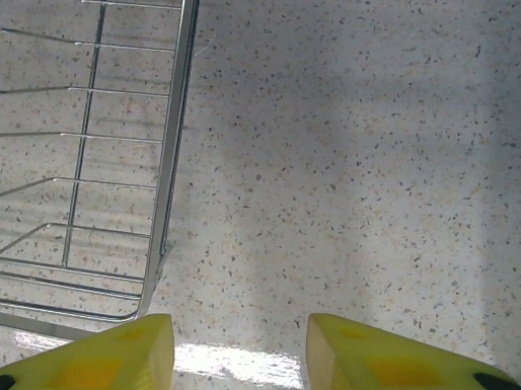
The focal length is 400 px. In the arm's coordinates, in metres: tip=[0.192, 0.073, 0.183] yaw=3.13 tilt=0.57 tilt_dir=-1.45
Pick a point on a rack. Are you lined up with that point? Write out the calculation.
Rack: at (42, 177)
Where the gripper would land: (261, 264)
Error right in the image ≈ -0.159 m
Error up in the image ≈ 0.062 m
Image right, in the arm's axes = (cos(yaw), sin(yaw)) = (cos(3.13), sin(3.13)) = (-1.000, 0.012)
Image up, in the arm's axes = (-sin(yaw), cos(yaw)) = (-0.012, -1.000)
Move = error right · image right + error up · image up = -0.159 · (-1.000, 0.012) + 0.062 · (-0.012, -1.000) = (0.158, -0.064) m
Goal = tip + move = (0.192, 0.073) + (0.158, -0.064) = (0.350, 0.009) m
Distance to move = √(0.158² + (-0.064)²) = 0.170 m
Lined up (within 0.02 m)? 0.170 ≥ 0.02, so no
